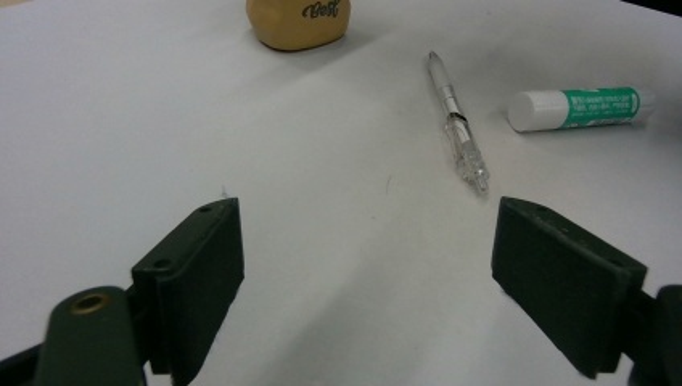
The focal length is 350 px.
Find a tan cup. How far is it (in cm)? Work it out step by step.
Location: (296, 24)
Endpoints: (253, 25), (346, 25)
Size in pixels = 346 - 253 = 93 px
True size ~ 7.6 cm
Depth = focal length * true size / size in pixels = 350 * 7.6 / 93 = 28.6 cm
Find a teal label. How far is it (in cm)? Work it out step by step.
Location: (602, 106)
Endpoints: (599, 88), (601, 124)
Size in pixels = sqrt((601 - 599)**2 + (124 - 88)**2) = 36 px
True size ~ 2.3 cm
Depth = focal length * true size / size in pixels = 350 * 2.3 / 36 = 22.4 cm
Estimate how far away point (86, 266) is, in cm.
15.4
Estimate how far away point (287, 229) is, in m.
0.18
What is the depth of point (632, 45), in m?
0.35
